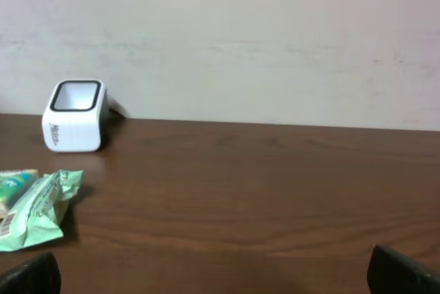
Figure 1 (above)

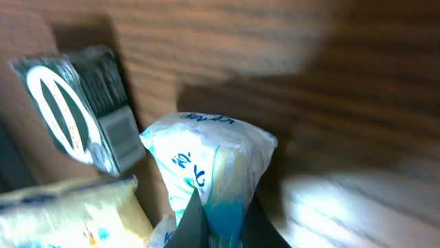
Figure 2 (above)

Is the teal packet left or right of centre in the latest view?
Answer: left
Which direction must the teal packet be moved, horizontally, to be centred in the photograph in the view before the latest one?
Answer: right
